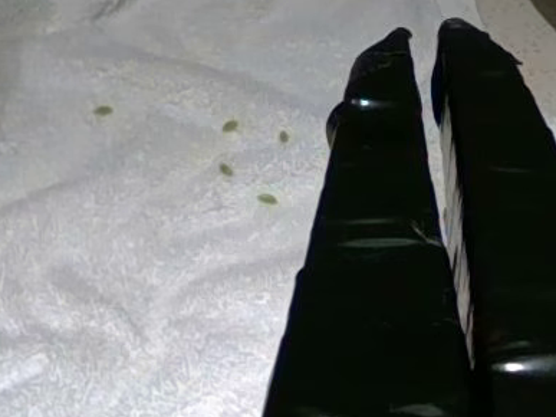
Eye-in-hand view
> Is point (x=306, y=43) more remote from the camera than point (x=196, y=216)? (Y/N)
Y.
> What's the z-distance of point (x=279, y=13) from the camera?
481 mm.
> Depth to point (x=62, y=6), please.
485 mm.
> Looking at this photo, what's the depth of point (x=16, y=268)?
389 mm.
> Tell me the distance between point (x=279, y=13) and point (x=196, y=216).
138 mm.
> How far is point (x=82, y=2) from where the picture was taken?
486 mm.
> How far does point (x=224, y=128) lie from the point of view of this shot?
428 mm.
